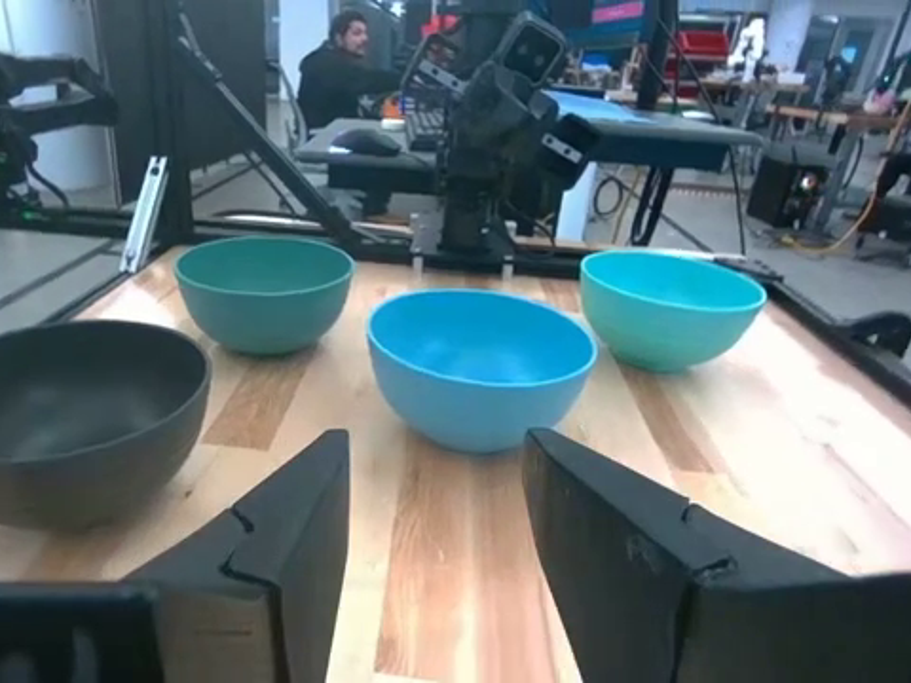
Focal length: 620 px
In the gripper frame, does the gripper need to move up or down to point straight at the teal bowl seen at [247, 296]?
Down.
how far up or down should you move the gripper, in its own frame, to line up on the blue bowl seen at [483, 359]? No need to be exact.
12 cm down.
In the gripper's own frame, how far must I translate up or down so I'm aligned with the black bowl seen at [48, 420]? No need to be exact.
11 cm down.
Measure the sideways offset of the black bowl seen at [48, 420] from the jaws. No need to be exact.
21 cm left.
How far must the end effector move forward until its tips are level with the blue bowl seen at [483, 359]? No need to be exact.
Roughly 35 cm.
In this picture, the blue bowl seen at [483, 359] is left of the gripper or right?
Right.
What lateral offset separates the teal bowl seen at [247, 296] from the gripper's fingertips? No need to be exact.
11 cm left.
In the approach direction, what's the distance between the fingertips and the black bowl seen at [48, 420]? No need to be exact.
Roughly 23 cm.
